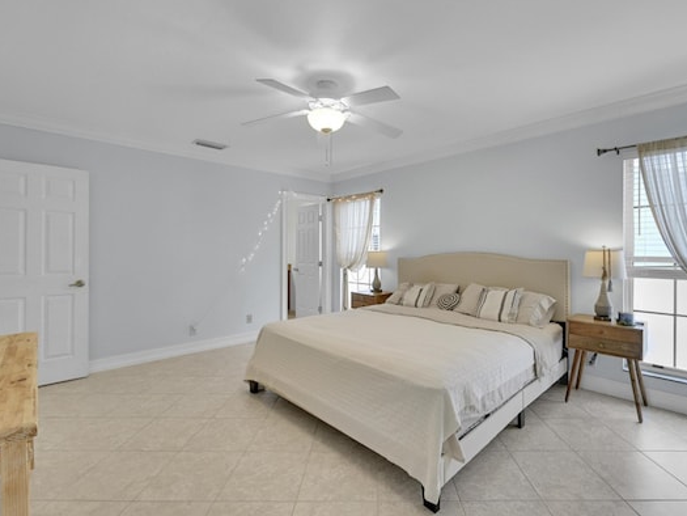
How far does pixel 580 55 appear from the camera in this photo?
2.05m

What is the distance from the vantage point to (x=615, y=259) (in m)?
2.57

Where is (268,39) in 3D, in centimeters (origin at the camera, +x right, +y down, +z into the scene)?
(-43, -128, 203)

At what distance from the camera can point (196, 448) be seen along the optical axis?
233 centimetres

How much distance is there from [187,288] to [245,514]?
312 centimetres

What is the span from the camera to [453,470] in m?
1.78

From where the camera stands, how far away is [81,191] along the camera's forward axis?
143 inches

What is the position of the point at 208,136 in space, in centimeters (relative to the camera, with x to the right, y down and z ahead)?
(-146, -134, 389)

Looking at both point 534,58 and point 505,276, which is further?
point 505,276

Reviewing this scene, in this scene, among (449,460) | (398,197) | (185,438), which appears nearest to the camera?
(449,460)

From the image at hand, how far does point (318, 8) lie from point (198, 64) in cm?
103

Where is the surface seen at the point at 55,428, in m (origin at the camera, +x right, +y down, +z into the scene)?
(-2.02, 1.21, 2.64)

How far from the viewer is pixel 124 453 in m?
2.30

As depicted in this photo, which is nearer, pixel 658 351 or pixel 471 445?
pixel 471 445

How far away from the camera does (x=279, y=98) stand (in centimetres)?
283

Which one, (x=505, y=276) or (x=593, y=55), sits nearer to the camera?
(x=593, y=55)

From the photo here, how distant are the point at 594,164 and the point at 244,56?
3.02m

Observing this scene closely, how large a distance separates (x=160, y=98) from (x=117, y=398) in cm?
256

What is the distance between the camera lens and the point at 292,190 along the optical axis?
5268 millimetres

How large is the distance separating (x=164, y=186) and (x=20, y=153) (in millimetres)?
1189

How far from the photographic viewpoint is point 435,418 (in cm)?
168

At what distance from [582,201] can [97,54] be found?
3922 millimetres

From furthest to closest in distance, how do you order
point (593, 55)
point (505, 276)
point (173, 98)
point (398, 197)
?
point (398, 197) > point (505, 276) > point (173, 98) > point (593, 55)
